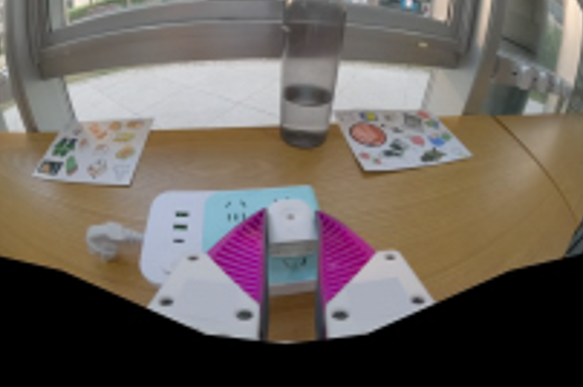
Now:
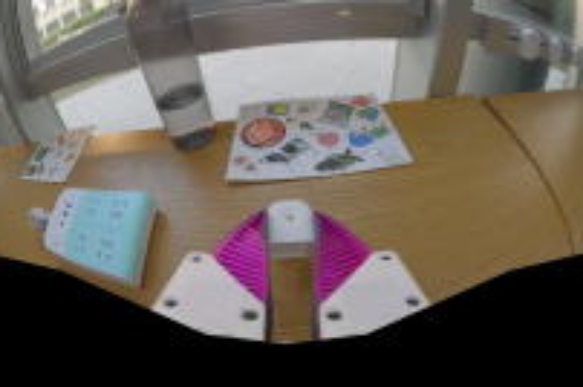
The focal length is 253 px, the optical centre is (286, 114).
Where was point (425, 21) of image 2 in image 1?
[464, 57]
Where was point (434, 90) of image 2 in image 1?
[467, 110]
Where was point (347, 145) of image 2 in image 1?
[432, 145]
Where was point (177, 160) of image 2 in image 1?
[298, 157]
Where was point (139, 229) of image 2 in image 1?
hidden
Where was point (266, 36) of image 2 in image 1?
[359, 52]
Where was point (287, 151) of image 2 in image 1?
[395, 149]
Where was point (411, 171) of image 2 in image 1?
[474, 162]
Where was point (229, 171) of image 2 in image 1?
[361, 165]
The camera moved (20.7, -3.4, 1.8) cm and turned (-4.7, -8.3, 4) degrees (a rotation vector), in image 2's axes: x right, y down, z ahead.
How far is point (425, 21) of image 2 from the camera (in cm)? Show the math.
Match in image 1: (464, 57)
Lens distortion: too large to triangulate
Depth by eye ≈ 34.1 cm
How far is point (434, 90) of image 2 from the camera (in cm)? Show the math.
Match in image 1: (467, 110)
Lens distortion: too large to triangulate
Depth by eye ≈ 36.3 cm
